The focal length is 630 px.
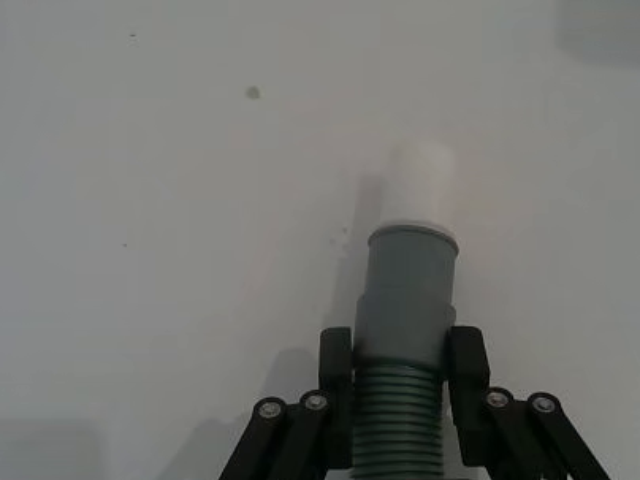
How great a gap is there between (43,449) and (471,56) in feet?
0.64

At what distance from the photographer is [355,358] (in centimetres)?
16.1

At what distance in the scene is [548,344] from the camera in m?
0.18

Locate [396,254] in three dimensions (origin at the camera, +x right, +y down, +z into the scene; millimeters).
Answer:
(21, 4, 171)

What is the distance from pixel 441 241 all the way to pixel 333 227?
0.144ft

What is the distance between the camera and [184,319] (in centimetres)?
19.6

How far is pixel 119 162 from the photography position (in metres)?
0.23

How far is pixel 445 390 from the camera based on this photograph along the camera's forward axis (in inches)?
6.75

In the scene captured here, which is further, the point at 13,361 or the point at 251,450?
the point at 13,361

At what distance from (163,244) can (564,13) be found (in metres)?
0.17

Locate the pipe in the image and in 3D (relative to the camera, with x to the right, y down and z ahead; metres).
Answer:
[407,284], at (0.024, 0.012, 0.166)

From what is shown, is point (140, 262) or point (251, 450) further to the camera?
point (140, 262)

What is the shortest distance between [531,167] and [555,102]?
30mm

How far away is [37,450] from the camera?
0.596 ft

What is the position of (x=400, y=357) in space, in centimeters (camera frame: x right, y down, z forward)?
(2.1, 3.0, 15.8)

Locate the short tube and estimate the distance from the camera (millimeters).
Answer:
(396, 426), 151 millimeters

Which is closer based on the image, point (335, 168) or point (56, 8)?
point (335, 168)

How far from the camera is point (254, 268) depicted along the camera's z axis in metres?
0.20

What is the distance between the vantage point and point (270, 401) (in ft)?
0.49
